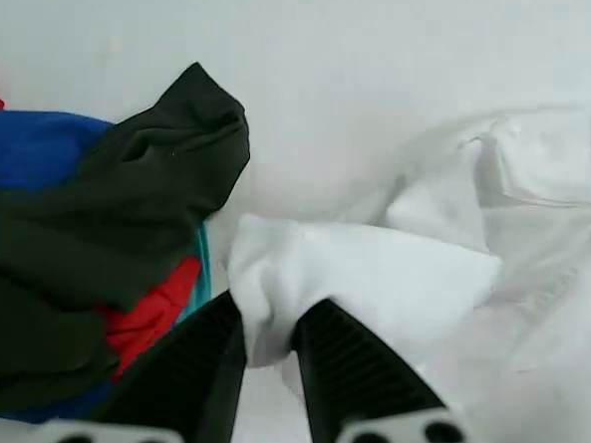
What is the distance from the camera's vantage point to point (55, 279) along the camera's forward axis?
0.688 ft

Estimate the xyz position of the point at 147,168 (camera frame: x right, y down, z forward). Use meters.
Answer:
(-0.092, -0.033, 0.281)

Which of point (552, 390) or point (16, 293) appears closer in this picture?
point (16, 293)

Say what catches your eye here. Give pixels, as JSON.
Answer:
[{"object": "white shirt", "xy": [378, 277]}]

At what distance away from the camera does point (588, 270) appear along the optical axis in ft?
0.93

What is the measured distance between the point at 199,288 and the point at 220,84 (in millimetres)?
149

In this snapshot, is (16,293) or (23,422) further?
(23,422)

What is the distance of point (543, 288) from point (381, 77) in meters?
0.18

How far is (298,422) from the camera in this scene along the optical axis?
28.5 cm

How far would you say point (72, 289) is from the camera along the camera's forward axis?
21.3cm

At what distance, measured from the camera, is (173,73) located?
1.108 feet

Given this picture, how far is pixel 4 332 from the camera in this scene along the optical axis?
0.20m

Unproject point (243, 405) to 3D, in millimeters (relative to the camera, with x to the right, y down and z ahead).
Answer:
(-33, 119, 290)

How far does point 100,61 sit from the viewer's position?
0.35m

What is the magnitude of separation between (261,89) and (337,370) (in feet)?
0.88

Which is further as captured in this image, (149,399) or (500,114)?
(500,114)

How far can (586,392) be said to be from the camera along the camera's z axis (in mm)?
275

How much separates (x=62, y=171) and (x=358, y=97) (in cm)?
20.3
